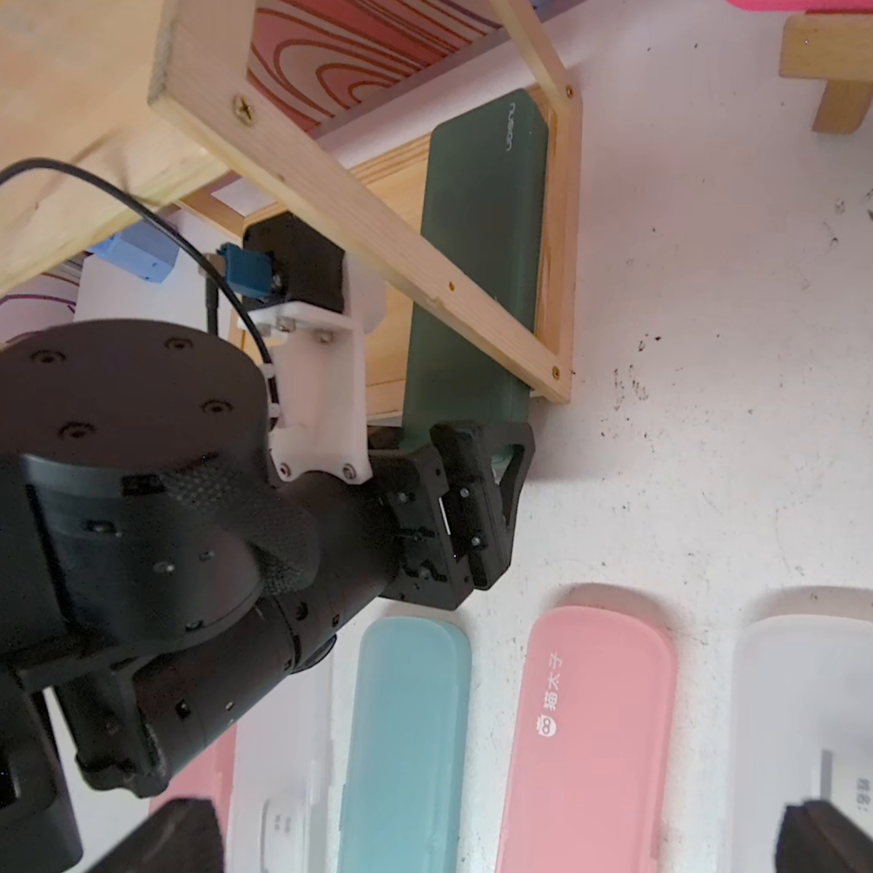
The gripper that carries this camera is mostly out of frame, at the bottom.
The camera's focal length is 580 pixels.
Before approaching the dark green case at 483,254, how far must I move horizontally and vertically to be lined up, in m? No need to be exact.
Left 0.02 m / up 0.06 m.
